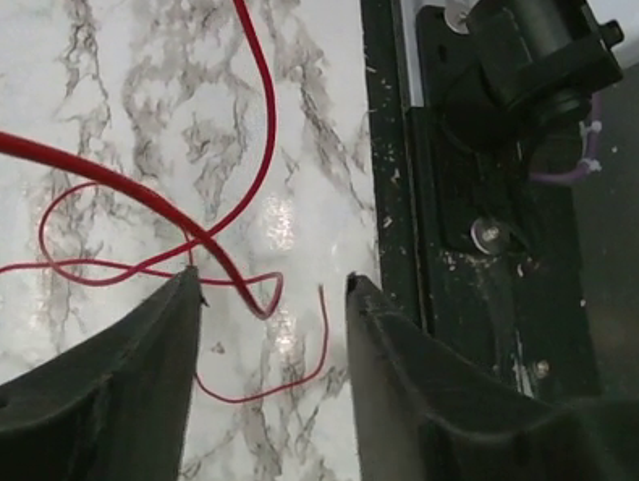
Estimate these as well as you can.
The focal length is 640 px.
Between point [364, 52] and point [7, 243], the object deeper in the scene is point [364, 52].
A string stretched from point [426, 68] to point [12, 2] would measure 295 millimetres.
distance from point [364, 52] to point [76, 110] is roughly 216 millimetres
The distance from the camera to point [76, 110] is 396 millimetres.
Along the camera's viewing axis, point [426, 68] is 478 millimetres out.
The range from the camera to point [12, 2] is 403 millimetres.
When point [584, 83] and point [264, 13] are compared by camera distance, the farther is point [264, 13].
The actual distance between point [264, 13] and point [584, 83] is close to 231 millimetres.
